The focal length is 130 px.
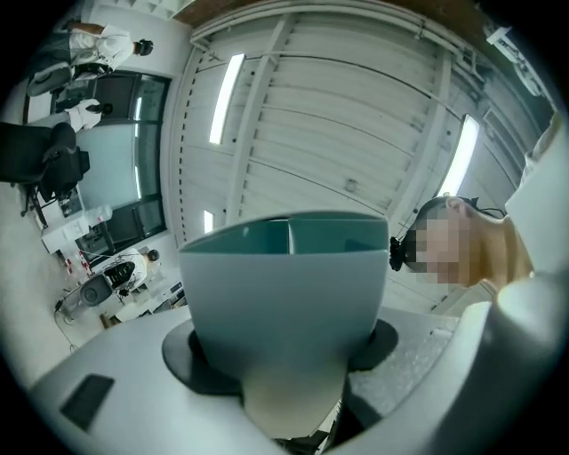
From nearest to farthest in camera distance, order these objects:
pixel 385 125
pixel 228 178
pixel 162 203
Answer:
pixel 385 125 < pixel 228 178 < pixel 162 203

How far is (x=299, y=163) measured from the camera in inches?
68.74

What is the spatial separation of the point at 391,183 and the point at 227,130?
266.8 centimetres

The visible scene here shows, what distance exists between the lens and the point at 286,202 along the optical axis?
2.034m

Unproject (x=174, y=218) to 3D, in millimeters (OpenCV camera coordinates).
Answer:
(-3357, -325, 3383)

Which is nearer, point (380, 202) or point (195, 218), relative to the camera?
point (380, 202)

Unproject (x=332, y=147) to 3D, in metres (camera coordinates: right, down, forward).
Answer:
(0.596, -1.040, 1.501)

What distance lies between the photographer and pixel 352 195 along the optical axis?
1.632 metres

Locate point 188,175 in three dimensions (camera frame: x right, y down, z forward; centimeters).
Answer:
(-235.3, -129.9, 272.8)

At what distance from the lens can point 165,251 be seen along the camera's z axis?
11.354 ft

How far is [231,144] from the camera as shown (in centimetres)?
200.1

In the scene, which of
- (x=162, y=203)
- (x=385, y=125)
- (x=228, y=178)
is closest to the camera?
(x=385, y=125)

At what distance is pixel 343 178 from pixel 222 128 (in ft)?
5.832

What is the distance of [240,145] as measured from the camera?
1.734 meters

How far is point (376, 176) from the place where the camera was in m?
1.427

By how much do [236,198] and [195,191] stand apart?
1507 mm

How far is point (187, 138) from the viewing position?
2.342 meters

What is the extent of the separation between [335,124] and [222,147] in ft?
6.274

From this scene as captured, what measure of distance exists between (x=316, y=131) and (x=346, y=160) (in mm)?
539

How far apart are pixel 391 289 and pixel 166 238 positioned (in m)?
5.813

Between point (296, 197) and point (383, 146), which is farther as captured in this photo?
point (296, 197)

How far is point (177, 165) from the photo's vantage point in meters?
2.732

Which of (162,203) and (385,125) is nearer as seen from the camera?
(385,125)
